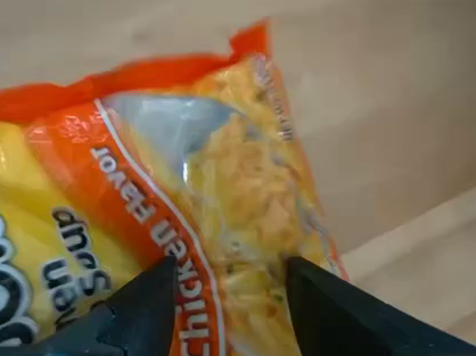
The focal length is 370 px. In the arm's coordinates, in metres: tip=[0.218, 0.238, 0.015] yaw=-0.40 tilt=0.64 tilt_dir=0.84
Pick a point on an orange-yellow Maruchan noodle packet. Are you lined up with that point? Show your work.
Orange-yellow Maruchan noodle packet: at (114, 214)
Spot straight below the gripper: (229, 271)
Gap right in the image ≈ -0.035 m
Gap up in the image ≈ 0.016 m
Image right, in the arm's axes = (cos(yaw), sin(yaw)) = (cos(-0.40), sin(-0.40)) = (0.921, -0.389)
Image up, in the arm's axes = (-sin(yaw), cos(yaw)) = (0.389, 0.921)
Move = gap right * image right + gap up * image up = -0.035 * (0.921, -0.389) + 0.016 * (0.389, 0.921) = (-0.026, 0.028) m
New position = tip + move = (0.218, 0.238) + (-0.026, 0.028) = (0.192, 0.266) m
Length of the move = sqrt((-0.026)^2 + 0.028^2) = 0.038 m
Lined up (within 0.02 m)? 0.038 >= 0.02, so no
